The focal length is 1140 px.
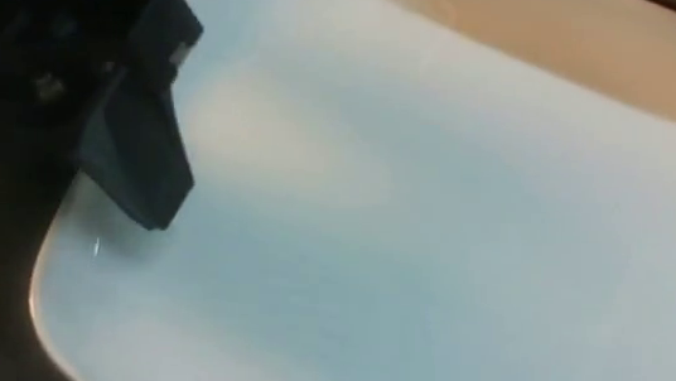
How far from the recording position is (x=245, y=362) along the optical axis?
0.365 m

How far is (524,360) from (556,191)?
0.230 feet

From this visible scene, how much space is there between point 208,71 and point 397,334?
11.7 centimetres

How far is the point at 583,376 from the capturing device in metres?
0.387

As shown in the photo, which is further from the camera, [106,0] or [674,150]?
[674,150]

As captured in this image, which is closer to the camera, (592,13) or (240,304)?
(240,304)

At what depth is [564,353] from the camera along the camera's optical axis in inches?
15.35

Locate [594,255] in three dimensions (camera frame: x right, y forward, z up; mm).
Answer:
(91, 412, -23)

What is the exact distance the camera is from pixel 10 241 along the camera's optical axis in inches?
14.61

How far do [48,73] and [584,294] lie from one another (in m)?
0.203

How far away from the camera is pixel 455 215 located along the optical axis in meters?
0.410

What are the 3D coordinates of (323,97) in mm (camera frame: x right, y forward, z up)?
(-5, 423, 34)

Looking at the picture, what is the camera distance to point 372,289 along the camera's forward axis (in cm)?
38.8

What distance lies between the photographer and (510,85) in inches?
17.47

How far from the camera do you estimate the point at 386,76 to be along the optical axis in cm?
43.5

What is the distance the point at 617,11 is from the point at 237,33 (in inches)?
5.73

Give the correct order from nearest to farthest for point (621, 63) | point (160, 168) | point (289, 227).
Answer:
point (160, 168), point (289, 227), point (621, 63)

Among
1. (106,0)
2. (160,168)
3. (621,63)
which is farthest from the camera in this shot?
(621,63)

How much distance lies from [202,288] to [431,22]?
5.81 inches

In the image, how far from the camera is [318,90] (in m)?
0.425

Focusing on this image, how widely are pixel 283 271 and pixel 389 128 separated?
0.073m

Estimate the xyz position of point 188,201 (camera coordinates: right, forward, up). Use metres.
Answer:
(-0.051, 0.390, -0.004)

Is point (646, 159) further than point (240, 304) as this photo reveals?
Yes
